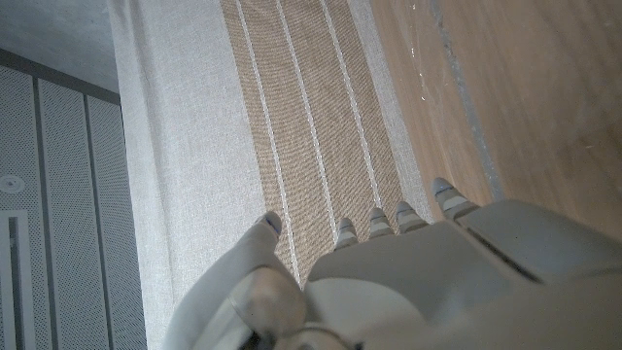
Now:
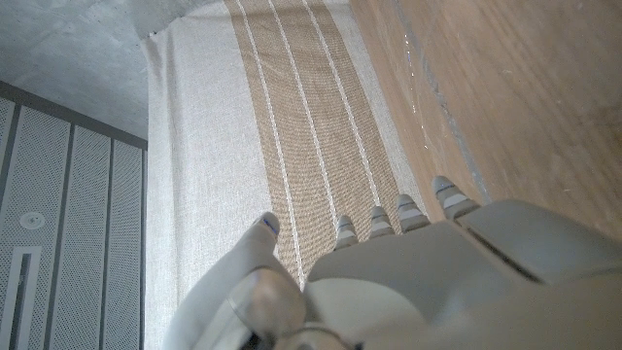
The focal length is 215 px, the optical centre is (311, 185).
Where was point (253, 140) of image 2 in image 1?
[235, 94]
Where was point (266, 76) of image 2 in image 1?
[247, 15]
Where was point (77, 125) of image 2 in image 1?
[40, 79]
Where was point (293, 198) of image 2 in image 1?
[281, 158]
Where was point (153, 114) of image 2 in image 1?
[121, 64]
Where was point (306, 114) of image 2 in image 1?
[293, 62]
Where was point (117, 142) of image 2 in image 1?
[90, 98]
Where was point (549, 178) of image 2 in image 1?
[566, 132]
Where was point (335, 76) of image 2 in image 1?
[326, 15]
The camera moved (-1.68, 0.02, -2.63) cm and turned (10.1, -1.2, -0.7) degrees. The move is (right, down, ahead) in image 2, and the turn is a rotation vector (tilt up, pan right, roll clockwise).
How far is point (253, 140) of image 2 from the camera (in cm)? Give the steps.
In image 1: (235, 94)
Lens distortion: small, but non-square pixels can throw off triangulation
Estimated depth ≈ 62.5 cm
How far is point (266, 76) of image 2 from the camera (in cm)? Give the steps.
In image 1: (247, 15)
Lens distortion: small, but non-square pixels can throw off triangulation
Estimated depth ≈ 66.7 cm
